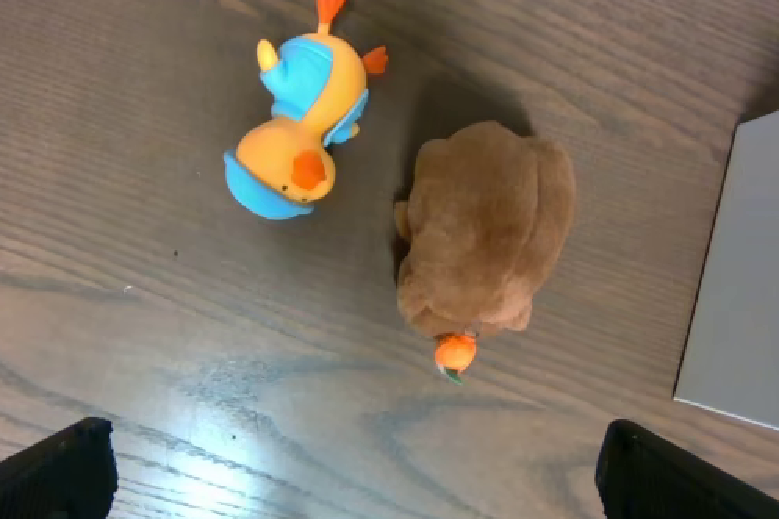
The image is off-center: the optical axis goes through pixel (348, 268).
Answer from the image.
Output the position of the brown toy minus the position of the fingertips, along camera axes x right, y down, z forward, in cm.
6.2, -5.1, 13.0
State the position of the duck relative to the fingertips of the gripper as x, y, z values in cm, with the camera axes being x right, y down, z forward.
-2.7, -10.5, 16.1
